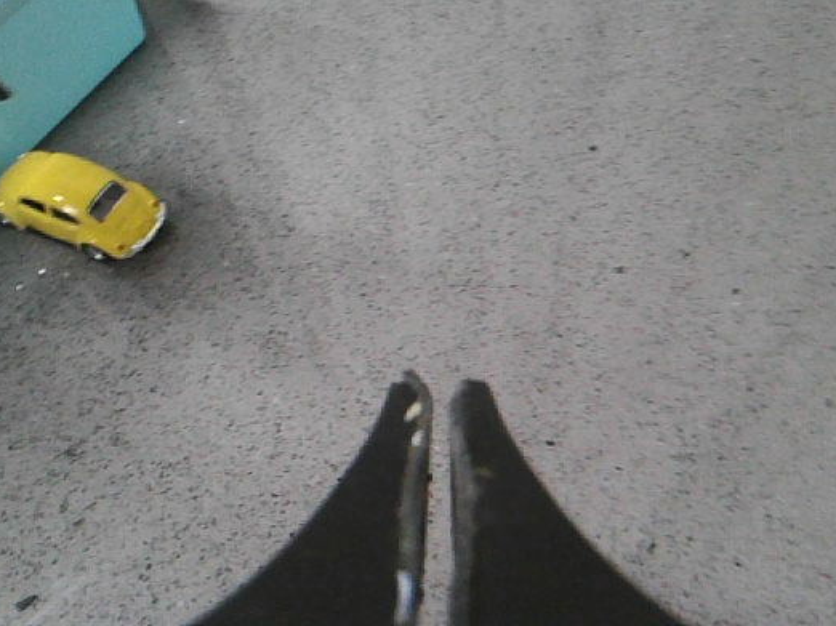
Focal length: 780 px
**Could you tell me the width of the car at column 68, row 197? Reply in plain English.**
The real width of the car at column 68, row 197 is roughly 4.6 centimeters.

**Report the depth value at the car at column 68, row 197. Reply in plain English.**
Judging by eye, the car at column 68, row 197 is 43.7 centimeters from the camera.

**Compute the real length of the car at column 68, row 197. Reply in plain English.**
In the real world, the longest dimension of the car at column 68, row 197 is about 9.9 centimeters.

